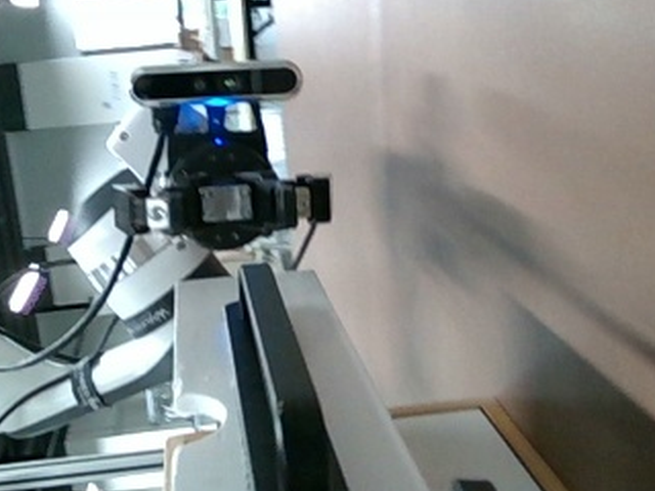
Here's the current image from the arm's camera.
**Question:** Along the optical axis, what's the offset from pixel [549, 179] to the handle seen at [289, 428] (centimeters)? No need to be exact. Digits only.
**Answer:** -13

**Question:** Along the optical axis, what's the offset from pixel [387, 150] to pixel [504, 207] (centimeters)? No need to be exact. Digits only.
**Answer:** -25

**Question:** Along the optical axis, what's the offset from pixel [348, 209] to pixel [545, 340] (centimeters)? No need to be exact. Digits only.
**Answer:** -50

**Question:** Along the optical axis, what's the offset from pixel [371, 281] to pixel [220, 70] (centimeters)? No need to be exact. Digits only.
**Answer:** -33

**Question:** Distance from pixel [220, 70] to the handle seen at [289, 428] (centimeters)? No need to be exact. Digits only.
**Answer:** 30

